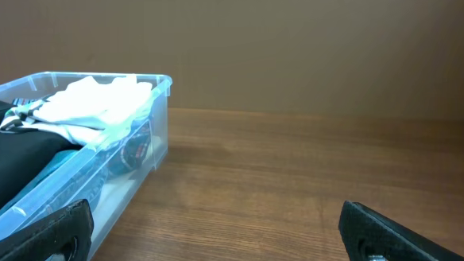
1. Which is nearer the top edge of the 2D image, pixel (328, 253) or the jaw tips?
The jaw tips.
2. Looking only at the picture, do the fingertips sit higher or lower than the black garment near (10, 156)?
Lower.
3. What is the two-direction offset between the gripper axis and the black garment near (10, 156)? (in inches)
Left 8.5 inches / down 2.8 inches.
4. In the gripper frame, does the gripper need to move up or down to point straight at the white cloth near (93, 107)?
Down.
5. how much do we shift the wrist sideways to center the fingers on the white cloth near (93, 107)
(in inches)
Left 6.4 inches.
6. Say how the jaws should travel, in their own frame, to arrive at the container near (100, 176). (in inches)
Left 5.3 inches / down 4.0 inches / forward 6.2 inches.
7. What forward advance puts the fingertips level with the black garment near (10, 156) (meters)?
0.147 meters.
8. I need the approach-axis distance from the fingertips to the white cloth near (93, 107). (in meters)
0.224 meters.
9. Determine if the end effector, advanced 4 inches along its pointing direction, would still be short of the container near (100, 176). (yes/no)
Yes.
